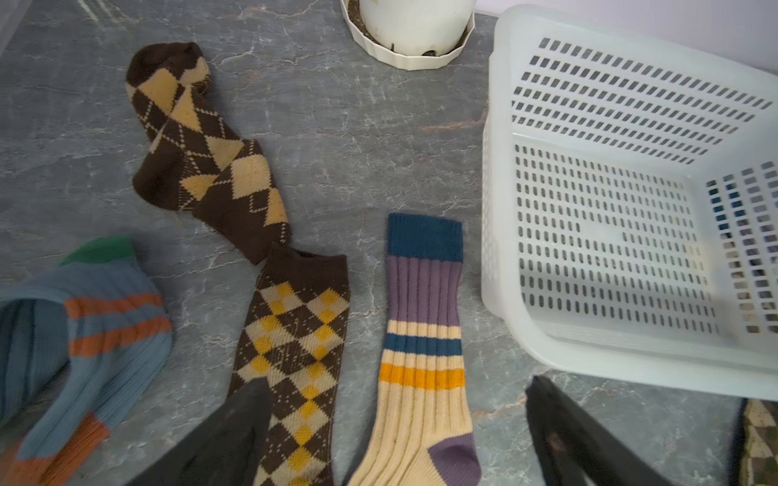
<question>For an observer opposite the camera and looking at it, does the cream sock at x=420, y=379 appear to the right of the dark-brown argyle sock at x=294, y=357?
(A) yes
(B) no</question>
<answer>(B) no</answer>
<question>If a laser pointer's dot moved from the dark-brown argyle sock at x=294, y=357 to the cream sock at x=420, y=379 on a screen displaying this picture, would it travel left or right?
(A) right
(B) left</question>
<answer>(A) right</answer>
